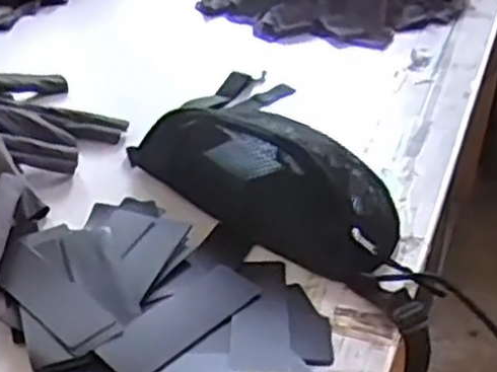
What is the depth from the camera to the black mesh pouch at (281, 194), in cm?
73.5
